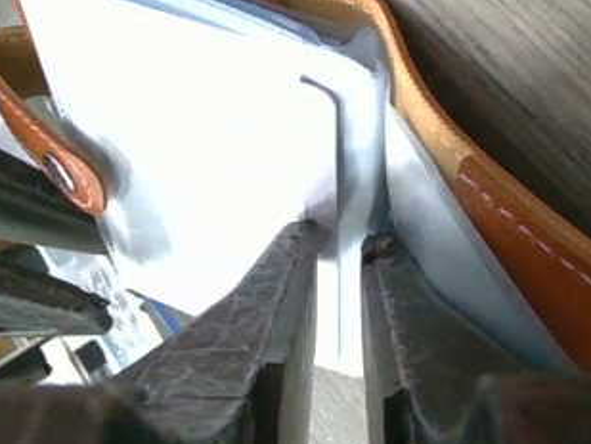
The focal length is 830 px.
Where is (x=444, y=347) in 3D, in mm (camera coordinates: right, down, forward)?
(16, 13, 90)

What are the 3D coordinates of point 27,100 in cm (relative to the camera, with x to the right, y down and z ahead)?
(-5.6, -2.6, 17.5)

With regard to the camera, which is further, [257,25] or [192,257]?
[192,257]

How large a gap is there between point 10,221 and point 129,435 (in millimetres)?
159

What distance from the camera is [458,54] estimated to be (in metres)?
0.105

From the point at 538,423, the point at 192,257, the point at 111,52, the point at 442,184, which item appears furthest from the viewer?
the point at 192,257

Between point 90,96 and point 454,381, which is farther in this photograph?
point 90,96

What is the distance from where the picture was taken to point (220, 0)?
0.120 meters

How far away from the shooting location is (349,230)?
0.135 m

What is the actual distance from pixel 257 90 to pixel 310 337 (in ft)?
0.135

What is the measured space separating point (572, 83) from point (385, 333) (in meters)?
0.036

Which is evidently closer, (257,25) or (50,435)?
(50,435)

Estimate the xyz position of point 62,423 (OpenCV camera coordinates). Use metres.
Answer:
(-0.010, 0.008, 0.036)

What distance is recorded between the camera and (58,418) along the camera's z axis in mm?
36

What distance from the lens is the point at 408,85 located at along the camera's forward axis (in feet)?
0.359

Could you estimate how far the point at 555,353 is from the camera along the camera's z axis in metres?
0.104

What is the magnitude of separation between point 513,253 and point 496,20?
29mm

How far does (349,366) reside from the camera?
6.33 inches

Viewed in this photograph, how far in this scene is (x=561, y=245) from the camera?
97 millimetres

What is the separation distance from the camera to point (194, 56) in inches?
5.03

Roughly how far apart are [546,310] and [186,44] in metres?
0.066

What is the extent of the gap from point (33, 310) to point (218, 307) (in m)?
0.090

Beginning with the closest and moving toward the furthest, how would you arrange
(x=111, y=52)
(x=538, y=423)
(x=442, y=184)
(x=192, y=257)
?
(x=538, y=423) < (x=442, y=184) < (x=111, y=52) < (x=192, y=257)
